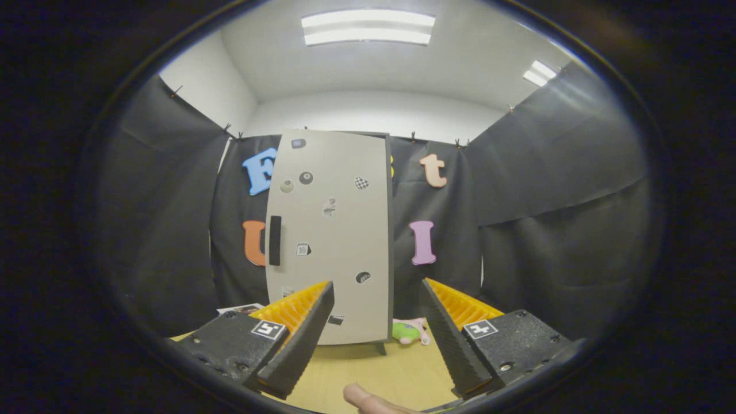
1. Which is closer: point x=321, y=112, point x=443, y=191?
Between point x=443, y=191 and point x=321, y=112, the nearer to the camera turns out to be point x=443, y=191.
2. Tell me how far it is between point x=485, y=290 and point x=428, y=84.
The straight-line distance between point x=485, y=290 and point x=428, y=84 is 2.61 m.
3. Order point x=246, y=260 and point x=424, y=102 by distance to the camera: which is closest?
Out of point x=246, y=260 and point x=424, y=102, closest to the camera is point x=246, y=260.
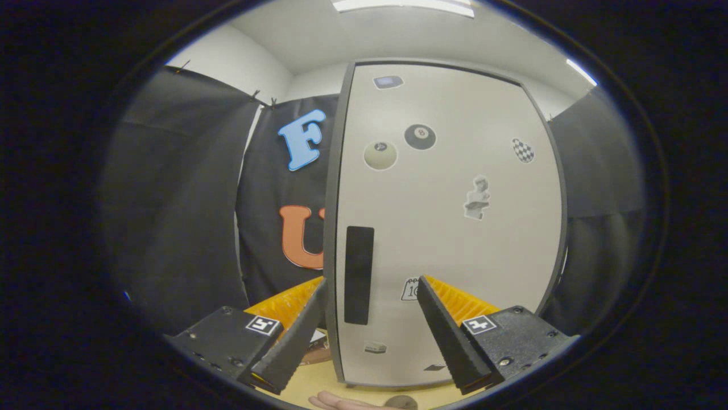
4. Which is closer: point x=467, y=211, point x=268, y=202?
Between point x=268, y=202 and point x=467, y=211, the nearer to the camera turns out to be point x=467, y=211.
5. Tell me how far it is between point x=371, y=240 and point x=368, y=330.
The straight-line distance between point x=371, y=240 and point x=368, y=330 is 0.16 m.
